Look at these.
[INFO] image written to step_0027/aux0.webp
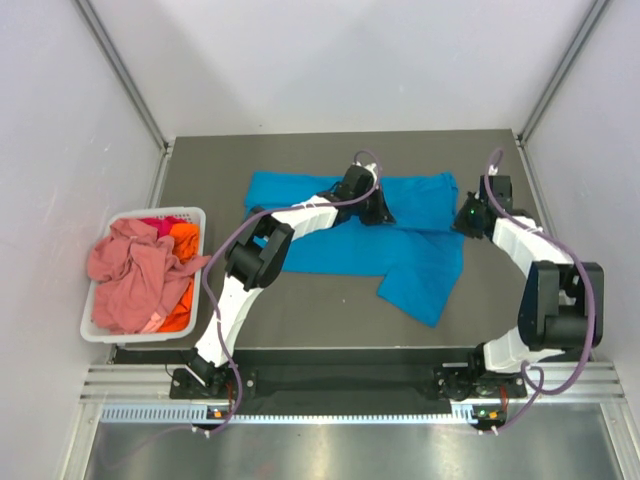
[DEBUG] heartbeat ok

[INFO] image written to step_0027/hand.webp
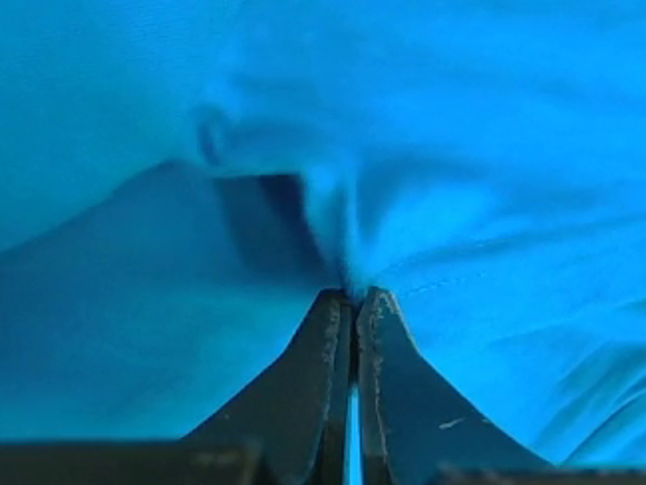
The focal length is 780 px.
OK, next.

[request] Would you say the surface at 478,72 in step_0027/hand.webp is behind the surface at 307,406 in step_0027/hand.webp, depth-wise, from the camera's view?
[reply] yes
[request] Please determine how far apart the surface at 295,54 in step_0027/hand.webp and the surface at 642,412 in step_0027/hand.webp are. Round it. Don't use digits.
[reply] twenty centimetres
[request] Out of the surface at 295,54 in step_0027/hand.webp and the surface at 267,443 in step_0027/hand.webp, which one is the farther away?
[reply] the surface at 295,54 in step_0027/hand.webp
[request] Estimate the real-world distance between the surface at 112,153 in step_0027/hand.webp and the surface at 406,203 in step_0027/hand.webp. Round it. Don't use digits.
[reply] six centimetres
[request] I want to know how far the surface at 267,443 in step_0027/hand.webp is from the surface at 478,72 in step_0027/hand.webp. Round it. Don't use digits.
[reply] twelve centimetres
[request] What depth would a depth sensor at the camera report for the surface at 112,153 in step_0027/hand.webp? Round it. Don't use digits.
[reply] twelve centimetres
